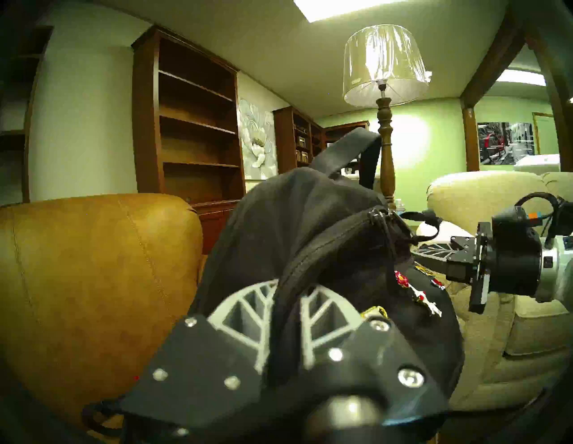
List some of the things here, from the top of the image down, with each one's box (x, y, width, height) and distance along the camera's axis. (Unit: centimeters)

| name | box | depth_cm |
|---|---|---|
| table lamp | [343, 24, 87, 185] | 74.1 |
| brown wooden bookcase | [132, 26, 113, 227] | 188.1 |
| white flower painting | [238, 98, 39, 82] | 279.5 |
| brown wooden bookcase | [274, 106, 95, 67] | 342.1 |

